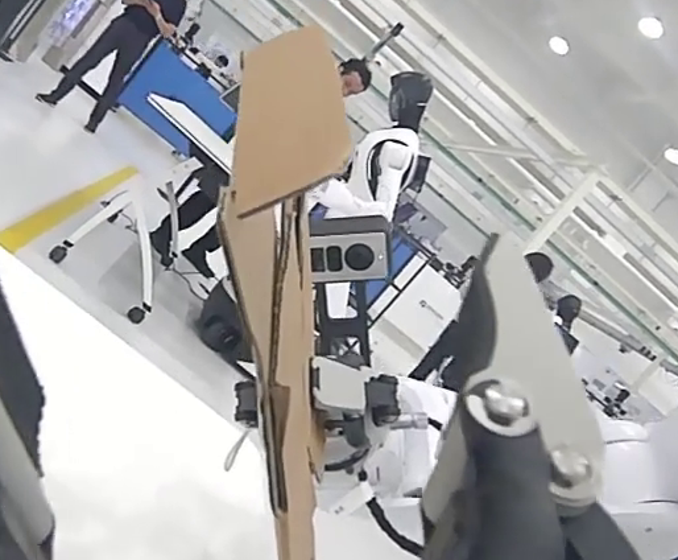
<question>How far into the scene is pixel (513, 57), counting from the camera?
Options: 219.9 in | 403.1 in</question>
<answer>219.9 in</answer>
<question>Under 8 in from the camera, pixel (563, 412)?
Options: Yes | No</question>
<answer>Yes</answer>
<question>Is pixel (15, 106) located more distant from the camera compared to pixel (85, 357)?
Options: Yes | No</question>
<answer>Yes</answer>
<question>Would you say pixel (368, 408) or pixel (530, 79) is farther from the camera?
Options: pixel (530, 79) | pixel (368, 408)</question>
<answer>pixel (530, 79)</answer>
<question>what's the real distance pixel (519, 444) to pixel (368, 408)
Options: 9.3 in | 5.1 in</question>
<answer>9.3 in</answer>
